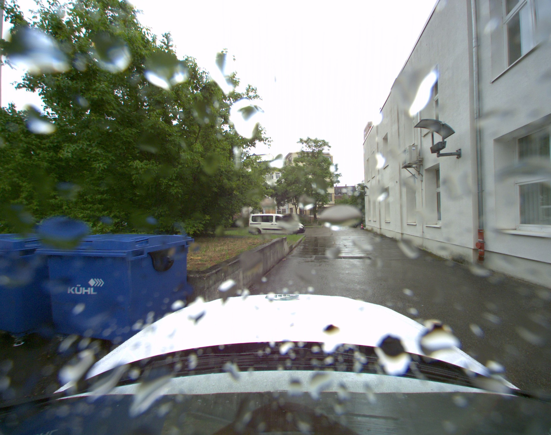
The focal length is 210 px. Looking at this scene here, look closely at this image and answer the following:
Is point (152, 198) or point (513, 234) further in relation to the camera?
point (152, 198)

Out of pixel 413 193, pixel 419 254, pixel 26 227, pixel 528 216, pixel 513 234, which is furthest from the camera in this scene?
pixel 413 193

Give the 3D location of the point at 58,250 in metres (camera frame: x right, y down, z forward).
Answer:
(-2.36, 0.36, 2.20)

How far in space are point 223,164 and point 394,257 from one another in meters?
6.69

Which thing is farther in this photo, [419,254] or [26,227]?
[419,254]

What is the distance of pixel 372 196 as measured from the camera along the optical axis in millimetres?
18277

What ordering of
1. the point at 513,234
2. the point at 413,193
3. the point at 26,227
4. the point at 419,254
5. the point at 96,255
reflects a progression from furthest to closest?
the point at 413,193 → the point at 419,254 → the point at 26,227 → the point at 513,234 → the point at 96,255

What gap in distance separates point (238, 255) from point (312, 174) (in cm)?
2963

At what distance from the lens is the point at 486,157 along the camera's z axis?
5412 mm

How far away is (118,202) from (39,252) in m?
4.48

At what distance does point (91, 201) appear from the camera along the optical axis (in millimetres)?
5380

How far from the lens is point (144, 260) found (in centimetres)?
220

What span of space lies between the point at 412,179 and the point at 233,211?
354 inches

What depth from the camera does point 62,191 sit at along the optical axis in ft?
19.9

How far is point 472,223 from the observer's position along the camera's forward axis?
584cm

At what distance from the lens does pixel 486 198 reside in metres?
5.45

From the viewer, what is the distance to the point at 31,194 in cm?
545

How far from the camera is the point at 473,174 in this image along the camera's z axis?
19.1 ft

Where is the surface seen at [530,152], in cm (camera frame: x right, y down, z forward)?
(601, -150, 493)

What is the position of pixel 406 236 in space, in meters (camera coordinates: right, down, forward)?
(6.55, 1.04, 10.62)

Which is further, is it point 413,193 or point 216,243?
point 413,193

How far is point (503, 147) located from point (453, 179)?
4.86 feet

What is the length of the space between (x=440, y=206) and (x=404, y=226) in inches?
144
